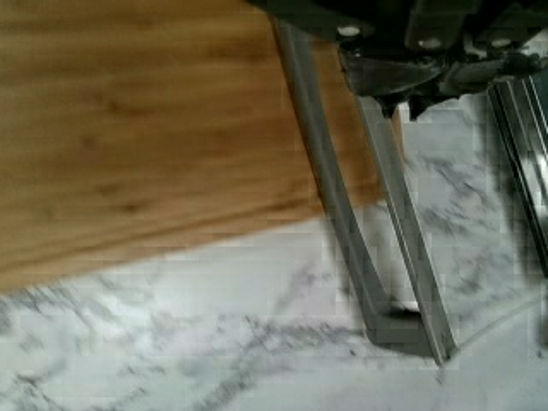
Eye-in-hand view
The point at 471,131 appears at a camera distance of 47.0 centimetres.
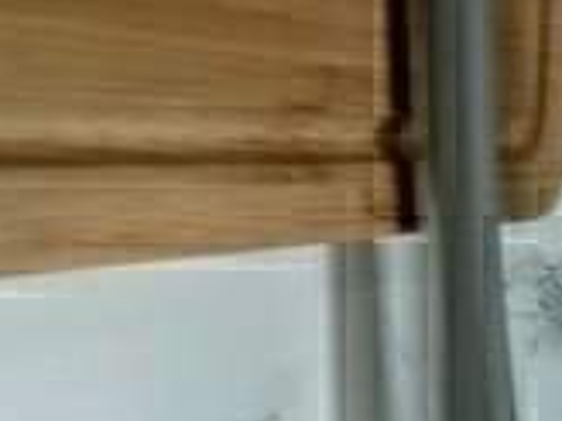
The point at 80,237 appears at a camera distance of 15.0 centimetres.
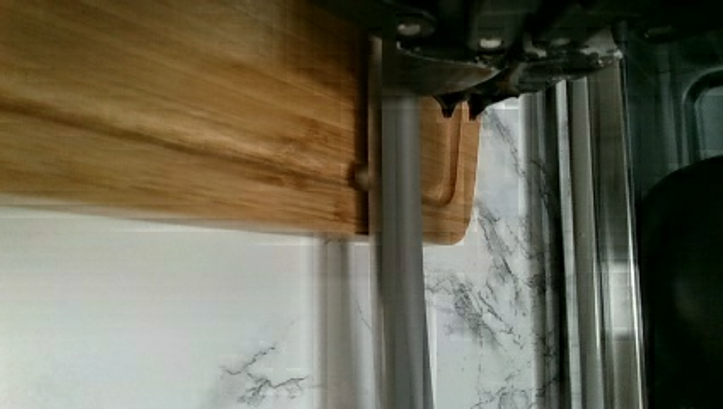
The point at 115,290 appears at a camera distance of 12.7 centimetres.
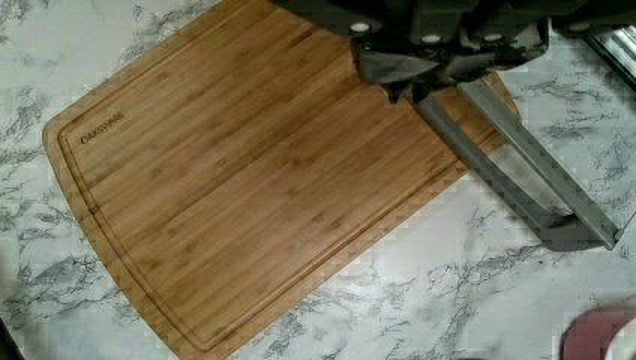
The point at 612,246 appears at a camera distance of 37.3 centimetres.
